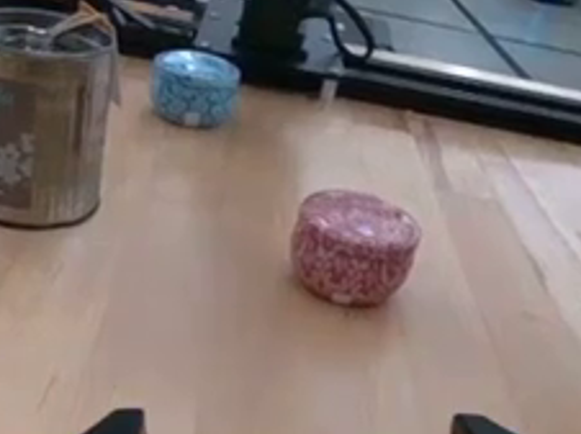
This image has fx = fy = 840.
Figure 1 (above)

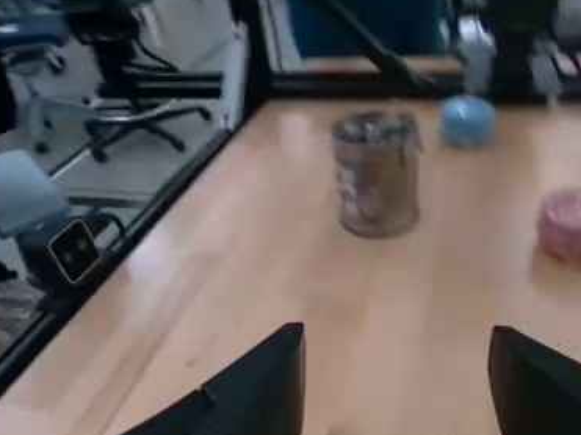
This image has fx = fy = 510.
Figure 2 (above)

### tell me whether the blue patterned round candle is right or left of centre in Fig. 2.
Right

